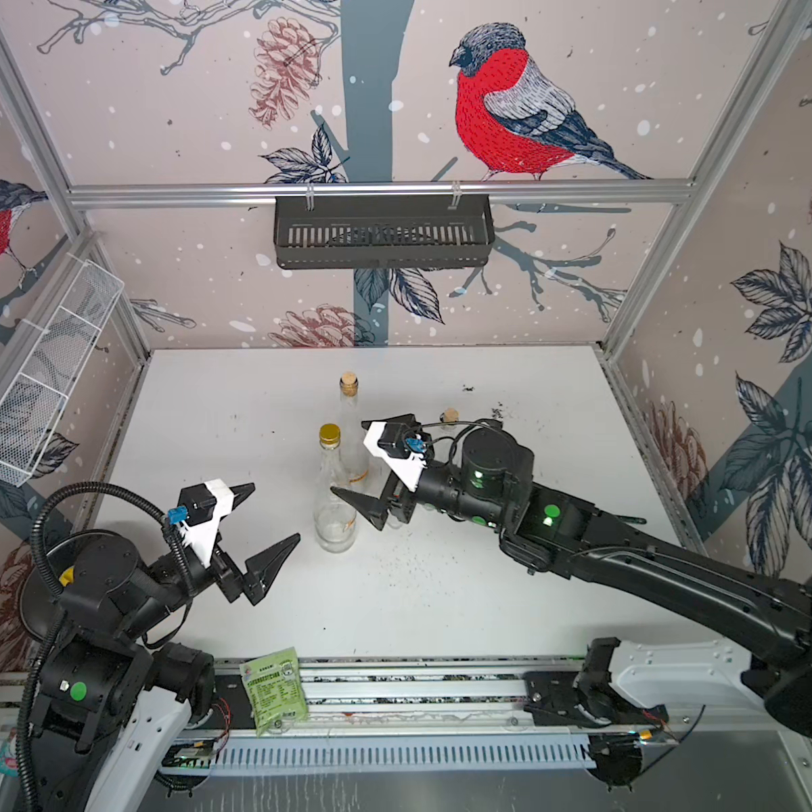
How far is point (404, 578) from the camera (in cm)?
87.4
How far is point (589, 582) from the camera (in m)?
0.499
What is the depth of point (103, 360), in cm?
113.0
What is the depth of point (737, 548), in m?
0.860
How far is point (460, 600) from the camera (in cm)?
85.2
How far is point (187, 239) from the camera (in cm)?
104.7
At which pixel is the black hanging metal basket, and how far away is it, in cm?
(310, 232), 95.2 cm
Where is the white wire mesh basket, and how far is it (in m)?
(7, 451), 0.728 m
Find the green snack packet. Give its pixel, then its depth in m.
(275, 688), 0.748 m
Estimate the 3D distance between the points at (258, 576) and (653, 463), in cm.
92.4
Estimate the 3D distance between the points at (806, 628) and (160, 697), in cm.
68.9
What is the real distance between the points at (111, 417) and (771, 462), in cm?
128.1
